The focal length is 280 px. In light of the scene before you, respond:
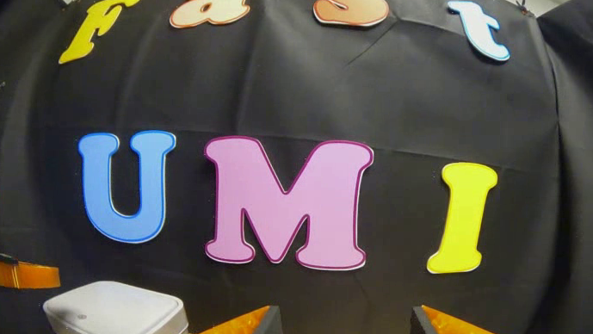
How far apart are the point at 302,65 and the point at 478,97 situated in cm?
45.1

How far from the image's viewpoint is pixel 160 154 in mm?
582

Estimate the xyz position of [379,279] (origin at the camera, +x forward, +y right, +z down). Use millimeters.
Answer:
(554, 182, 289)

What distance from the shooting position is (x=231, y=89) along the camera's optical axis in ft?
1.937

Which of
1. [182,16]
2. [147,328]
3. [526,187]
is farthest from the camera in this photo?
[182,16]

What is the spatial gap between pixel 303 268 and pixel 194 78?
55.3cm

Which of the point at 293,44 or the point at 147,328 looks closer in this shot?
the point at 147,328

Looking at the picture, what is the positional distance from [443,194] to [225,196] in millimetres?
481

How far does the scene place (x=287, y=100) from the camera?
58.2 cm

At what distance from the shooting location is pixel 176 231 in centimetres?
57.8

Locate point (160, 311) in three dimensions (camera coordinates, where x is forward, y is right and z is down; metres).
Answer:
(0.339, -0.226, 0.246)

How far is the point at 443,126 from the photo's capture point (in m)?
0.564

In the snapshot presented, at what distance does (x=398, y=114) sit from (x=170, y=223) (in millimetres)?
587

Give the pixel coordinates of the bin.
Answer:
[115, 316]

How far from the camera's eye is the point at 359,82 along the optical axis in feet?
1.912

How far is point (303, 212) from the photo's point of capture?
55.7 cm

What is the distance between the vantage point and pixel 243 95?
1.925 feet

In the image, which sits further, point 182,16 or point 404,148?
point 182,16
